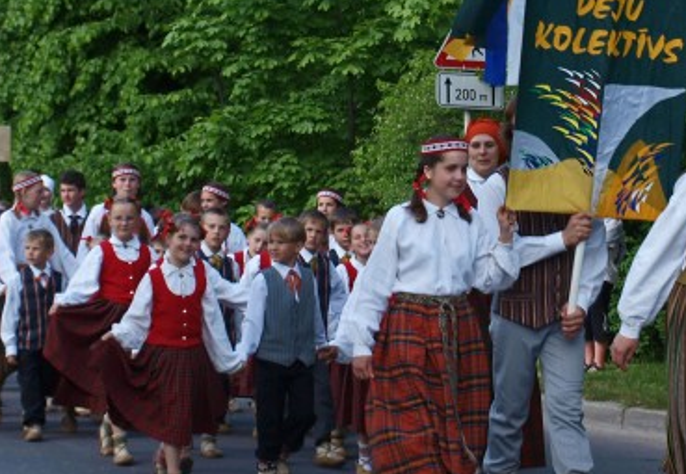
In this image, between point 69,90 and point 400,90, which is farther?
point 69,90

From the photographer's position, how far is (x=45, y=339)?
13525 mm

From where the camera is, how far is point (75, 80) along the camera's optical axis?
103ft

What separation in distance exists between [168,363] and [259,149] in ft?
58.1

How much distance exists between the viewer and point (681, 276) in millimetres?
7299

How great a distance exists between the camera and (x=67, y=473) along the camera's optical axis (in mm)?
11480

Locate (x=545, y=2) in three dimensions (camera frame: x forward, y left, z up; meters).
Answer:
(8.61, -0.90, 1.05)

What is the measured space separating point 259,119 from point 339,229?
48.0ft

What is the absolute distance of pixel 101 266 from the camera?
1226cm

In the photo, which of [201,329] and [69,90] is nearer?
[201,329]

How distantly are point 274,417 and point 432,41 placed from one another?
15744mm

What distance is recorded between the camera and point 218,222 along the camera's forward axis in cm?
1250

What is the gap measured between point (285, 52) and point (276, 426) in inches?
702

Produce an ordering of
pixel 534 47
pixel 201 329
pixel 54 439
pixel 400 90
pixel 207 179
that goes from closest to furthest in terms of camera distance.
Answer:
pixel 534 47 → pixel 201 329 → pixel 54 439 → pixel 400 90 → pixel 207 179

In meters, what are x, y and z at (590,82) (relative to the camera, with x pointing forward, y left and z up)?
(8.64, -1.11, 0.69)

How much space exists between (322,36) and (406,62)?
165 centimetres

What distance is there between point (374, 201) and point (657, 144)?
1756 cm

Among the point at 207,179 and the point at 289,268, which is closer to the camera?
the point at 289,268

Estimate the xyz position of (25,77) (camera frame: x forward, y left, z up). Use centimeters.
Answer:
(3195, 521, 262)

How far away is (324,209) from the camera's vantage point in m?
14.6

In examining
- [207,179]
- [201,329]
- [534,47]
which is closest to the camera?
[534,47]

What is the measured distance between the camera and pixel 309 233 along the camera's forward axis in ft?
41.9

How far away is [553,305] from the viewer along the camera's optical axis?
885 centimetres
